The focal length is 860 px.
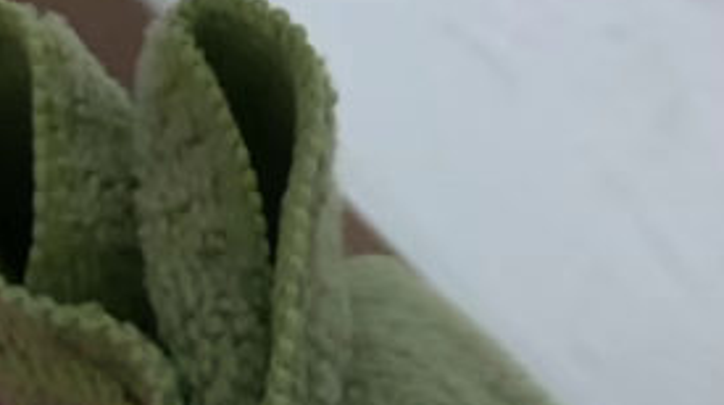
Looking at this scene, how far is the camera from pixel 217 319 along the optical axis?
8.7cm

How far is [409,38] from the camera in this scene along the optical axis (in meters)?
0.280

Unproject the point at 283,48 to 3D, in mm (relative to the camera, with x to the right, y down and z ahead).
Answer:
(-9, -17, 100)

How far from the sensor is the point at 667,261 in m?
0.318

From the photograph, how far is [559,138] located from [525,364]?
11.4 centimetres

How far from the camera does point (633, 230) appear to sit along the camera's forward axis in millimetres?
312

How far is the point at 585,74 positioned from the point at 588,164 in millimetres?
34

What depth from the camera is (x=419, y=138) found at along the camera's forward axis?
0.995ft

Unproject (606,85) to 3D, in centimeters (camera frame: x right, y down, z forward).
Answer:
(7.2, -3.4, 27.9)

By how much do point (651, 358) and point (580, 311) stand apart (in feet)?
0.122

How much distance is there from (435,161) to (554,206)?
1.73 inches

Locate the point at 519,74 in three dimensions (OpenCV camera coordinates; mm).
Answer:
(47, -38, 281)

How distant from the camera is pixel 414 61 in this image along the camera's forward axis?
0.935 ft

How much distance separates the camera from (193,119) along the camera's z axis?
95 mm

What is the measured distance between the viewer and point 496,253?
0.330 m

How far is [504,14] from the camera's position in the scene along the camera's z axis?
26.9 cm
